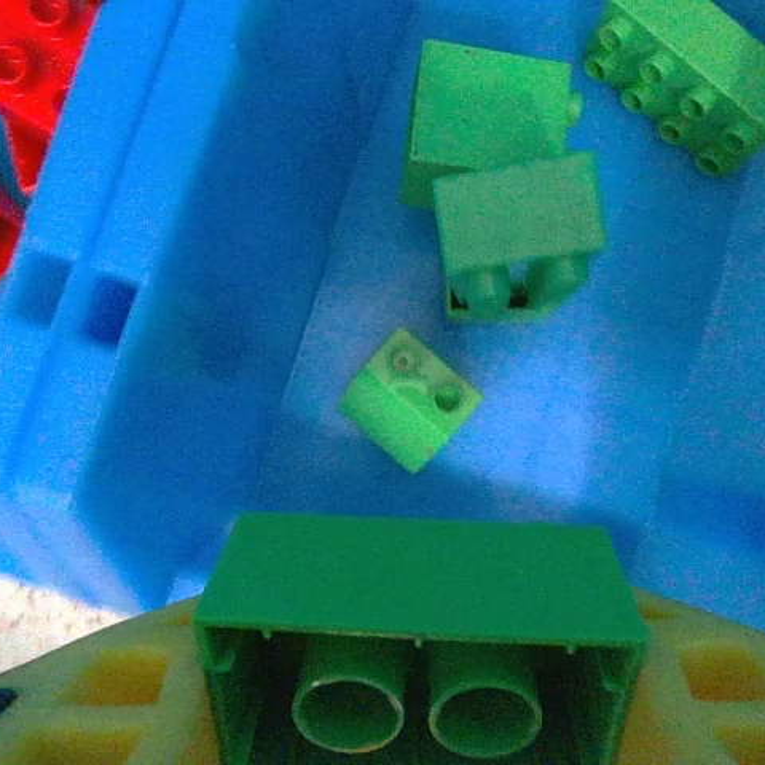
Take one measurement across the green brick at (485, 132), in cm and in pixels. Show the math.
Actual span ≈ 3.8 cm
Endpoints: (412, 120), (564, 146)
Span in the image = √((564 − 412)² + (146 − 120)²) = 154 px
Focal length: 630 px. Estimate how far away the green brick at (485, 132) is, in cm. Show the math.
Distance from the camera = focal length × actual span / span in the image = 630 × 3.8 / 154 = 15.5 cm
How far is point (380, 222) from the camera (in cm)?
20.5
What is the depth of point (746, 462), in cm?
15.9
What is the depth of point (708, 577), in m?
0.159
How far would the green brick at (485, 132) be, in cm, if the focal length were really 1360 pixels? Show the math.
Distance from the camera = focal length × actual span / span in the image = 1360 × 3.8 / 154 = 33.6 cm
